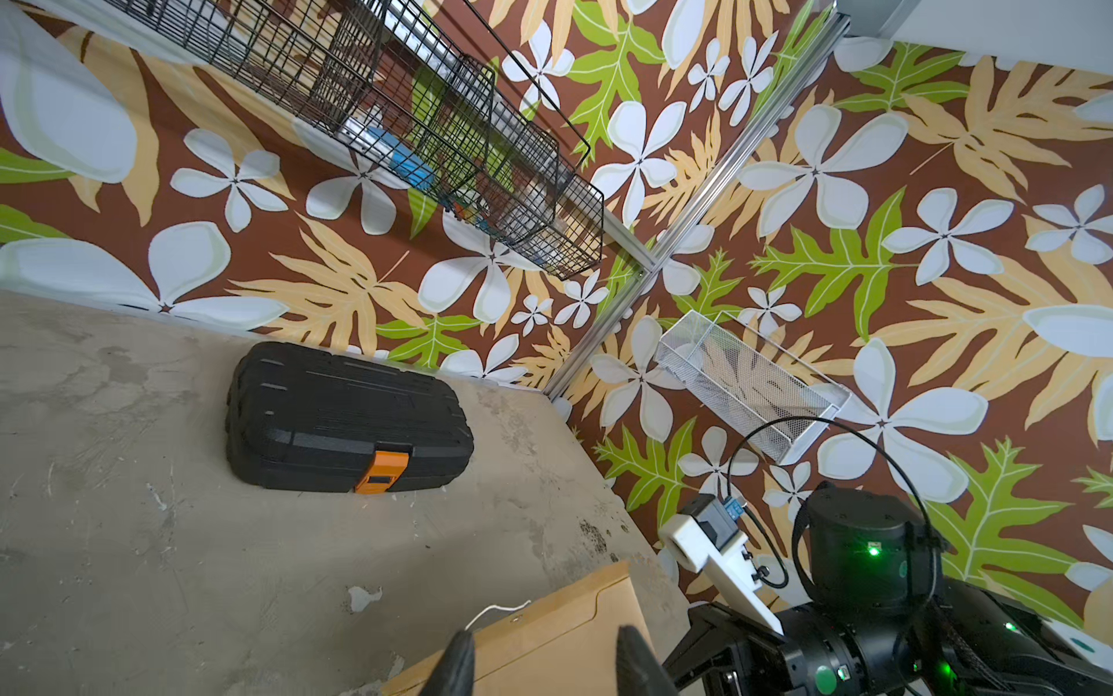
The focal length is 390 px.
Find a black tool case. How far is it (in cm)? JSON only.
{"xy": [322, 409], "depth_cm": 36.6}
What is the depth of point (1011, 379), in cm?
52.2
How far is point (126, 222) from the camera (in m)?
0.382
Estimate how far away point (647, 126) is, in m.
0.655
